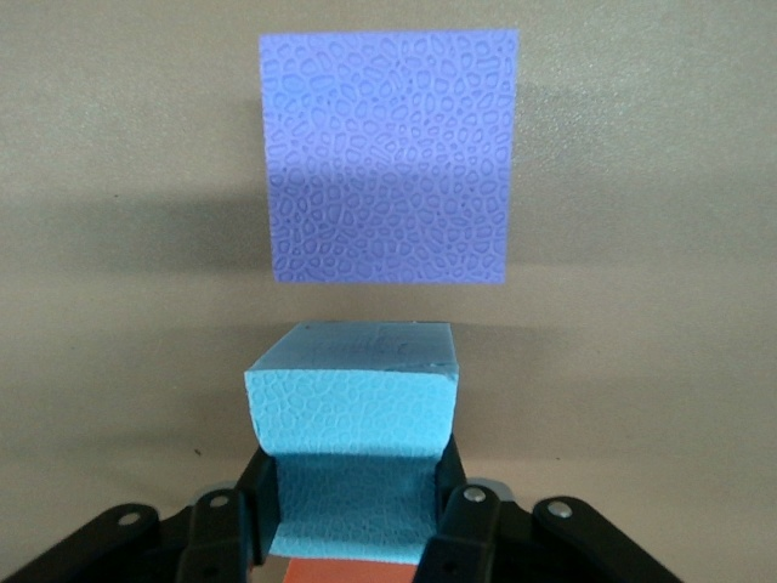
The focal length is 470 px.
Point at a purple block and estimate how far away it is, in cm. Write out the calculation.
Pixel: (390, 124)
Edges: (389, 33), (389, 282)
Size in the image = 282 - 33 = 249 px
Real size ≈ 5.6 cm
Depth = focal length × real size / size in the image = 470 × 5.6 / 249 = 10.6 cm
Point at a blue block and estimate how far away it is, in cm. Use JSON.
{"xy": [352, 400], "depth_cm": 13.2}
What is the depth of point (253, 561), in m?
0.124
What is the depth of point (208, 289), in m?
0.185
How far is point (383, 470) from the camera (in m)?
0.137
